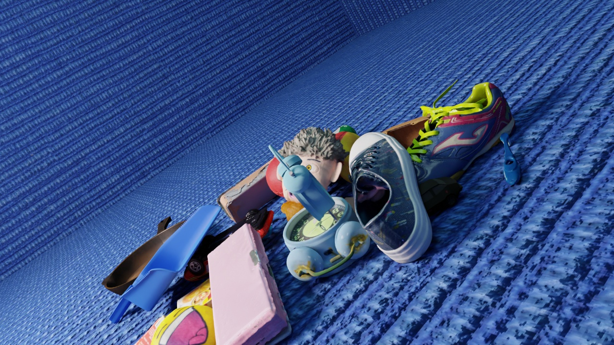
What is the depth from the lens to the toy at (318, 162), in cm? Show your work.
Edge pixels: (273, 192), (339, 139)
Actual size across the view ≈ 14.4 cm
Size in pixels = sqrt((339 - 273)^2 + (192 - 139)^2) = 85 px
Focal length ≈ 440 px
Distance from the camera = focal length * actual size / size in pixels = 440 * 14.4 / 85 = 74.5 cm
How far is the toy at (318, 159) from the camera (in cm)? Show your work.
Edge pixels: (265, 173), (359, 136)
Actual size across the view ≈ 19.6 cm
Size in pixels = sqrt((359 - 265)^2 + (173 - 136)^2) = 101 px
Distance from the camera = focal length * actual size / size in pixels = 440 * 19.6 / 101 = 85.4 cm
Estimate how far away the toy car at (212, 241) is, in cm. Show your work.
Edge pixels: (184, 273), (273, 211)
Actual size across the view ≈ 19.1 cm
Size in pixels = sqrt((273 - 184)^2 + (273 - 211)^2) = 108 px
Distance from the camera = focal length * actual size / size in pixels = 440 * 19.1 / 108 = 77.8 cm
